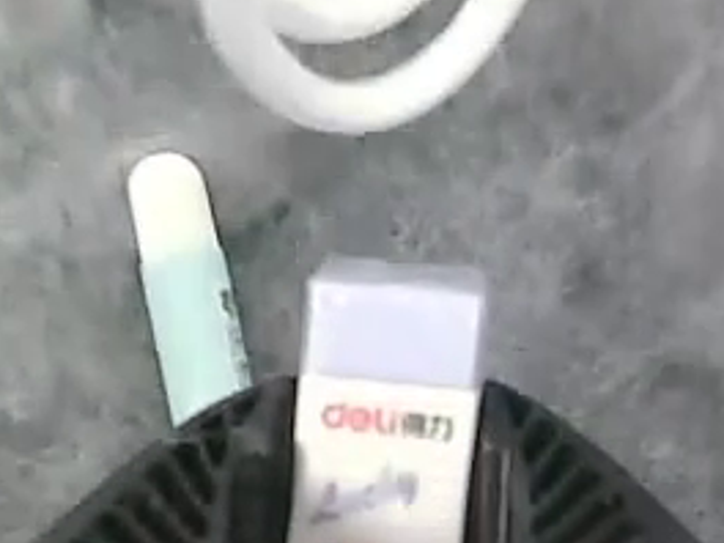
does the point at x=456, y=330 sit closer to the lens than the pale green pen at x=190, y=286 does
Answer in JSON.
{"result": true}

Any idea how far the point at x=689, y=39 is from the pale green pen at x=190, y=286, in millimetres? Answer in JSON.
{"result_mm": 83}

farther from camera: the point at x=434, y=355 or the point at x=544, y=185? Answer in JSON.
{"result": "point at x=544, y=185"}

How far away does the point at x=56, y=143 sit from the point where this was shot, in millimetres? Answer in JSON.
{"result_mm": 187}

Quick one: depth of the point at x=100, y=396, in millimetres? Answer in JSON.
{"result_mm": 184}

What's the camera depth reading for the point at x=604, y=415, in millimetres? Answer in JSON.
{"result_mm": 180}

